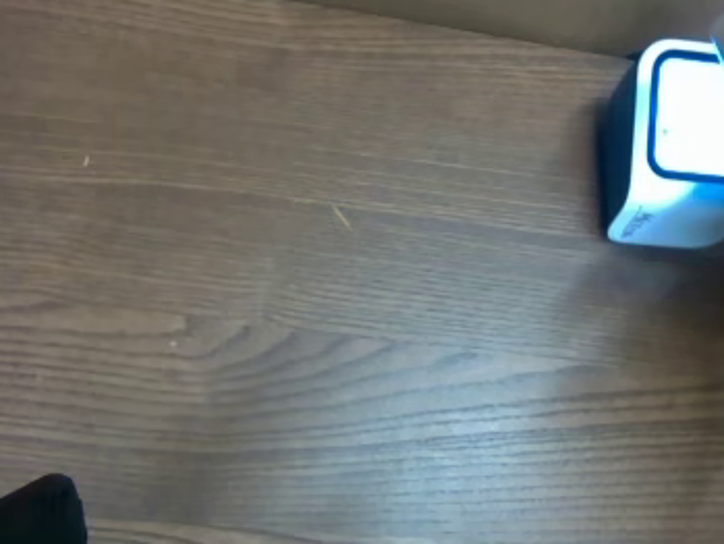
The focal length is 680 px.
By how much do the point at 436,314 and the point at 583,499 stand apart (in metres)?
0.15

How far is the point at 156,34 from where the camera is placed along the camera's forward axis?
0.51 metres

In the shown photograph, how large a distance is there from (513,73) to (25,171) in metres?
0.35

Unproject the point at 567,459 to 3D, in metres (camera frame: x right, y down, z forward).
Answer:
(0.134, 0.122, 0.425)

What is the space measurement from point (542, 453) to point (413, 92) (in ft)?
0.91

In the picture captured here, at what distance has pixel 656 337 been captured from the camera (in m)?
0.46

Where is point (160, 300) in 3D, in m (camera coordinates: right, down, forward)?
(-0.126, 0.018, 0.445)

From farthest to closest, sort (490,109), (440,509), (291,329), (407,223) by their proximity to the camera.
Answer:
(490,109)
(407,223)
(291,329)
(440,509)

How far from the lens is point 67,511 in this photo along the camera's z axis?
95mm

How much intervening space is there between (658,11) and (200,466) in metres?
0.45

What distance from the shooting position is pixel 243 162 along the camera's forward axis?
1.573 ft

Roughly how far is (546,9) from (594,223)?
167 millimetres

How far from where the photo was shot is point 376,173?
483 mm

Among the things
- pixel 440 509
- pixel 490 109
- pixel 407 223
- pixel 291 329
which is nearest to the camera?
pixel 440 509

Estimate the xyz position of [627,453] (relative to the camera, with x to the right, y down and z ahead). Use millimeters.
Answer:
(176, 120, 429)

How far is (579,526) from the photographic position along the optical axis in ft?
1.35

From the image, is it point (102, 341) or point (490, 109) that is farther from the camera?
point (490, 109)

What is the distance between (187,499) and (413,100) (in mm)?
313

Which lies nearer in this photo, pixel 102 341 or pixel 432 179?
pixel 102 341

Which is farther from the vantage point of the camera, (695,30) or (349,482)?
(695,30)

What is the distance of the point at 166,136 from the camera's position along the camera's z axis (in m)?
0.48

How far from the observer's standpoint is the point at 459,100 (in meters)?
0.51

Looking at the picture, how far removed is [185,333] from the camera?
439mm
